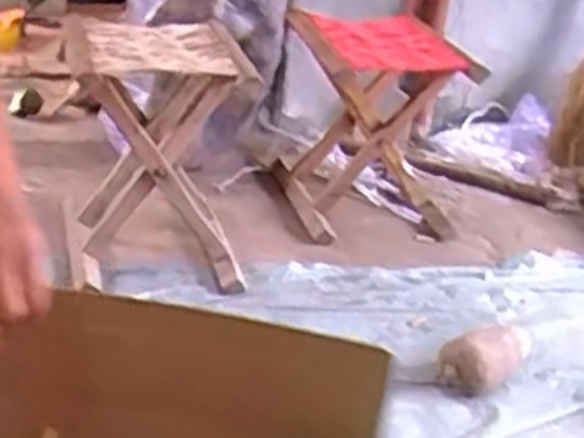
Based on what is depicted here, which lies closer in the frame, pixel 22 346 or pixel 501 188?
pixel 22 346

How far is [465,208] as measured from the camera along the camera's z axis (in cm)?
192.6

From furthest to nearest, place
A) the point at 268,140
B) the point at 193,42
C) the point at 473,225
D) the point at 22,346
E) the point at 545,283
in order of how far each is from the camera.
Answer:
1. the point at 268,140
2. the point at 473,225
3. the point at 545,283
4. the point at 193,42
5. the point at 22,346

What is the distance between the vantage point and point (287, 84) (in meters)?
2.14

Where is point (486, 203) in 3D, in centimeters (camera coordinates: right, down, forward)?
(38.6, -3.0, 190.2)

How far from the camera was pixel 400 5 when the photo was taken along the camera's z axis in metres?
2.11

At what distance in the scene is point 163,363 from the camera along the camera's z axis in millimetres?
702

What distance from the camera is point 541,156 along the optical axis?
2127mm

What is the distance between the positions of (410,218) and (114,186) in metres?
0.56

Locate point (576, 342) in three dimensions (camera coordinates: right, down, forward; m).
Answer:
(0.436, 0.189, 1.461)

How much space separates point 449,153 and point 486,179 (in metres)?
0.14

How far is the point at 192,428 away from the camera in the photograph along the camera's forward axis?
2.340 feet

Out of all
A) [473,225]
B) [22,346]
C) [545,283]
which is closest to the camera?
[22,346]

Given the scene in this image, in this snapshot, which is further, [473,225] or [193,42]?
[473,225]

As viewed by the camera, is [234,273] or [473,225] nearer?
[234,273]

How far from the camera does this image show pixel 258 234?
5.519ft

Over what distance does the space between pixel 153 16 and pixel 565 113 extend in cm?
96.4

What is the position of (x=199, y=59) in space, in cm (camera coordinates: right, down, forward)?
(-13.2, -22.9, 140.4)

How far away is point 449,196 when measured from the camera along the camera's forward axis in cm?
193.9

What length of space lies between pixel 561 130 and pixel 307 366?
1.64 m

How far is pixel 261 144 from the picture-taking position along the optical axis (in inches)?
80.91

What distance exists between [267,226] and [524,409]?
23.99 inches

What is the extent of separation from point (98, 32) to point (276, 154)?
0.60 m
